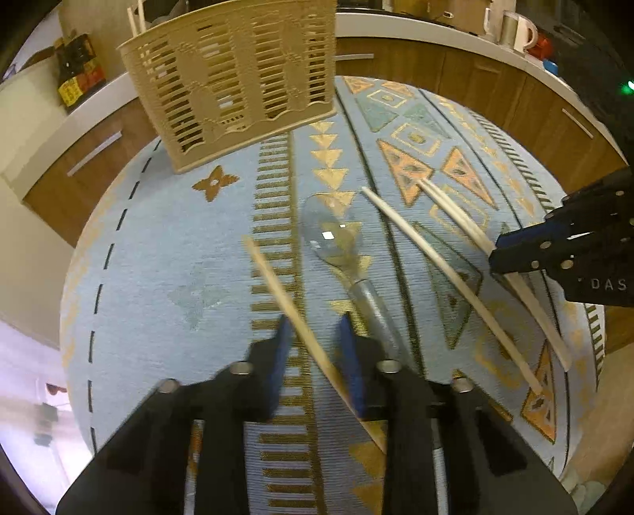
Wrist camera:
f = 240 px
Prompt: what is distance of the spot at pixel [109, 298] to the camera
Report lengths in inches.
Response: 5.6 in.

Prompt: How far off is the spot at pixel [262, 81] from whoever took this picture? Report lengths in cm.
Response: 16.6 cm.

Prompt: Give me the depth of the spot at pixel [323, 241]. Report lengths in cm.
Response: 15.6 cm.

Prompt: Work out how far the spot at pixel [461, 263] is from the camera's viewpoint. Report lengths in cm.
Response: 14.5 cm.

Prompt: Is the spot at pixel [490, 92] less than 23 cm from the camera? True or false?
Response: False.

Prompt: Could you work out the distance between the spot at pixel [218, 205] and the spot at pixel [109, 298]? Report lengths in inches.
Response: 4.8 in.

